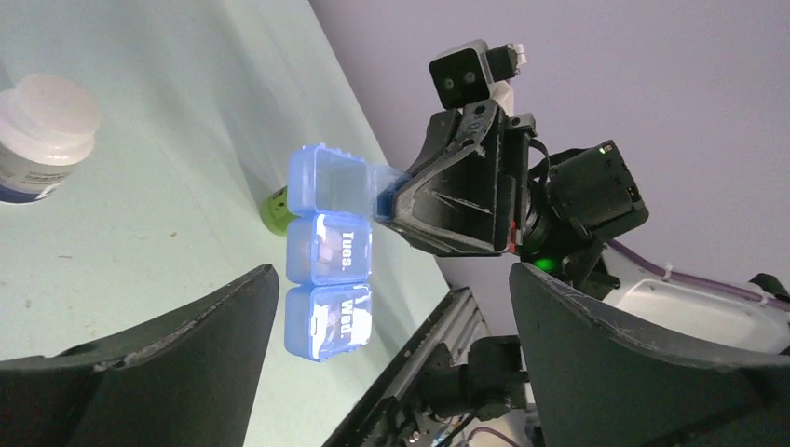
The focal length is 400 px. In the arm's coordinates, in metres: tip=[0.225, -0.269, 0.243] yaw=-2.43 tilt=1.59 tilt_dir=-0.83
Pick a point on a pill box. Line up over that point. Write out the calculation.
Pill box: pixel (327, 311)
Where the gripper would land: (330, 303)
Offset right in the image ≈ 0.000 m
Offset up in the image ≈ -0.003 m
Image right, in the arm's axes = (cos(yaw), sin(yaw)) = (cos(-2.43), sin(-2.43)) = (-0.757, -0.653)
Image up, in the arm's axes = (-sin(yaw), cos(yaw)) = (0.653, -0.757)
Move = offset right × image right + offset up × image up = 0.000 × (-0.757, -0.653) + (-0.003) × (0.653, -0.757) = (-0.002, 0.002) m
Goal = tip + move = (0.225, -0.269) + (-0.002, 0.002) = (0.223, -0.267) m
Length of the move = √((-0.002)² + 0.002²) = 0.003 m
Lined up before moving (within 0.02 m)? 0.003 < 0.02, so yes
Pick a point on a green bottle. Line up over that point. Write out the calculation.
Green bottle: pixel (275, 216)
Where the gripper would land: (330, 303)
Offset right in the image ≈ 0.071 m (as if seen from straight overhead; perspective puts the point's pixel left of the landing spot)
Offset up in the image ≈ 0.209 m
Image right, in the arm's axes = (cos(yaw), sin(yaw)) = (cos(-2.43), sin(-2.43)) = (-0.757, -0.653)
Image up, in the arm's axes = (-sin(yaw), cos(yaw)) = (0.653, -0.757)
Move = offset right × image right + offset up × image up = 0.071 × (-0.757, -0.653) + 0.209 × (0.653, -0.757) = (0.083, -0.205) m
Goal = tip + move = (0.225, -0.269) + (0.083, -0.205) = (0.308, -0.474) m
Length of the move = √(0.083² + (-0.205)²) = 0.221 m
Lined up before moving (within 0.02 m)? 0.221 ≥ 0.02, so no
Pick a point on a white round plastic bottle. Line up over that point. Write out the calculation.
White round plastic bottle: pixel (50, 114)
Where the gripper would land: (330, 303)
Offset right in the image ≈ -0.117 m
Offset up in the image ≈ 0.106 m
Image right, in the arm's axes = (cos(yaw), sin(yaw)) = (cos(-2.43), sin(-2.43)) = (-0.757, -0.653)
Image up, in the arm's axes = (-sin(yaw), cos(yaw)) = (0.653, -0.757)
Move = offset right × image right + offset up × image up = -0.117 × (-0.757, -0.653) + 0.106 × (0.653, -0.757) = (0.158, -0.004) m
Goal = tip + move = (0.225, -0.269) + (0.158, -0.004) = (0.383, -0.273) m
Length of the move = √(0.158² + (-0.004)²) = 0.158 m
Lined up before moving (within 0.02 m)? 0.158 ≥ 0.02, so no
